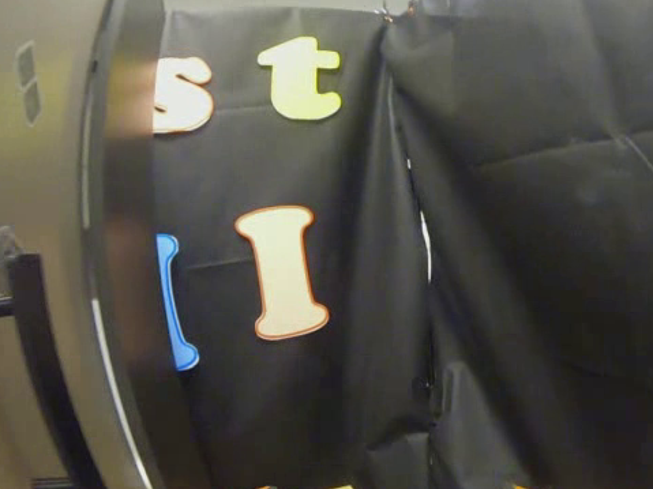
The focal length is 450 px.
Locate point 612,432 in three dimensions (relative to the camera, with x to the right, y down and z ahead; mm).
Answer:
(427, 309, 496)

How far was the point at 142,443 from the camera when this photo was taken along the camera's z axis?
13.92 inches

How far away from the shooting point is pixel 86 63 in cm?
34.6

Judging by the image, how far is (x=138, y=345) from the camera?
16.67 inches

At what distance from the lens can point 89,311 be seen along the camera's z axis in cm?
34.5

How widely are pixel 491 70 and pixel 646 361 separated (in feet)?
1.978

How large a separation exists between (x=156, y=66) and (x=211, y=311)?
55.3 cm

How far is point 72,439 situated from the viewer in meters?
0.158

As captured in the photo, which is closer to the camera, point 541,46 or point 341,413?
point 541,46

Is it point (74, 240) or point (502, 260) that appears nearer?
point (74, 240)

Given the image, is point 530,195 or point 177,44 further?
point 177,44

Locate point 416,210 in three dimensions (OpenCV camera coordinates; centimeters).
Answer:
(20.5, -9.2, 99.7)

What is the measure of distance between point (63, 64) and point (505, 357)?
82.5cm

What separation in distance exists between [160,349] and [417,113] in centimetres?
76.5

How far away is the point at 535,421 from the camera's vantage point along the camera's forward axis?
0.663 m

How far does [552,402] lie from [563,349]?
0.119 meters

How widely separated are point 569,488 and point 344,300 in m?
0.669

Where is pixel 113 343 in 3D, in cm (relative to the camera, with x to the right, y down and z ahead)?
(-19.3, 9.2, 35.0)

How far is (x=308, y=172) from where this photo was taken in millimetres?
990

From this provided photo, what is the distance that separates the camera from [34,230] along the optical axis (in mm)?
261

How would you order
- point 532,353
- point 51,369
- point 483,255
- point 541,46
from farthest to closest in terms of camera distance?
1. point 483,255
2. point 532,353
3. point 541,46
4. point 51,369

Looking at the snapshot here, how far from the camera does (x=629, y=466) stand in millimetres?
455

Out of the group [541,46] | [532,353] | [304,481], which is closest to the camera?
[541,46]
